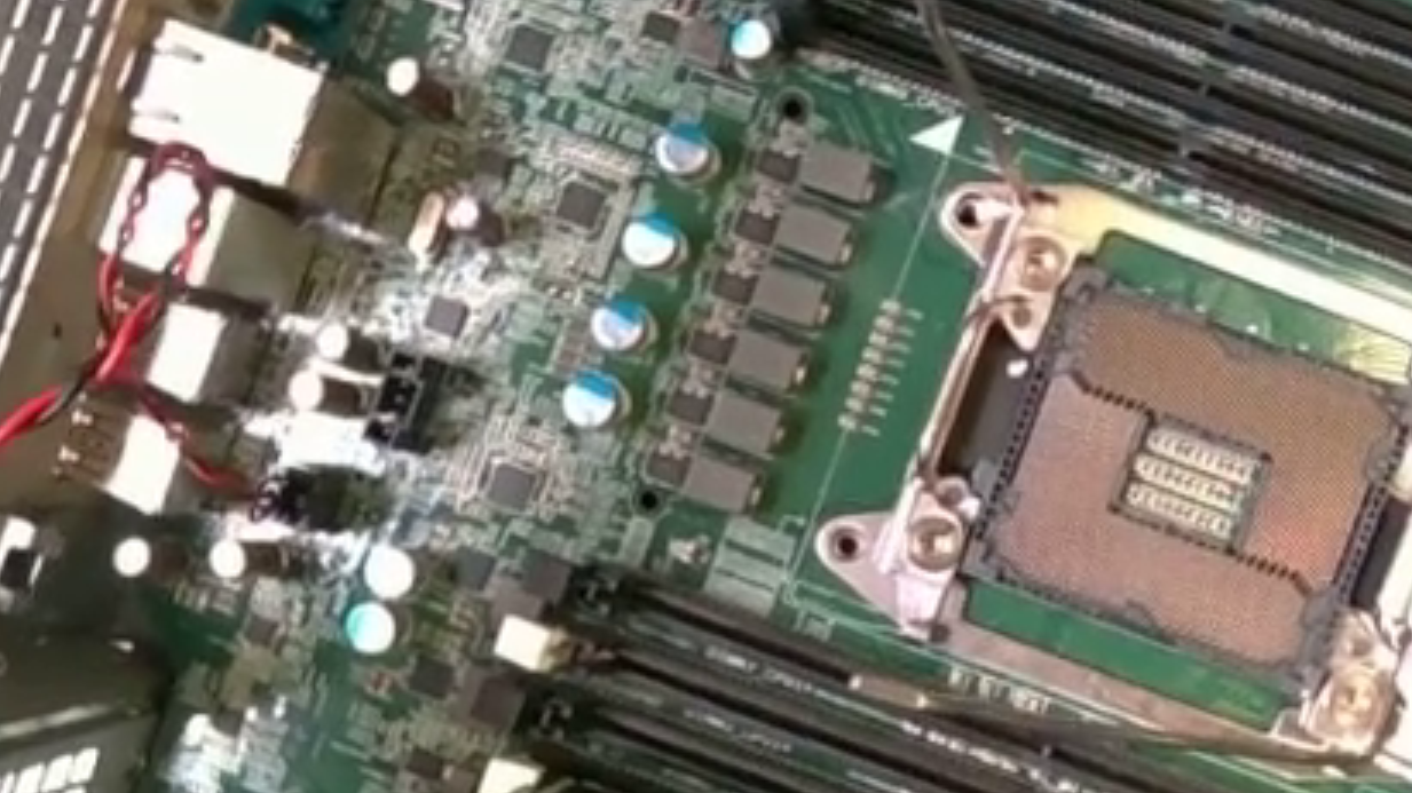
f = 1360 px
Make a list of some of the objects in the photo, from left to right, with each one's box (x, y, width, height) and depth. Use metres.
- silver cylindrical capacitor: [289, 367, 89, 52], 0.206 m
- silver cylindrical capacitor: [385, 55, 72, 65], 0.204 m
- silver cylindrical capacitor: [653, 120, 68, 65], 0.207 m

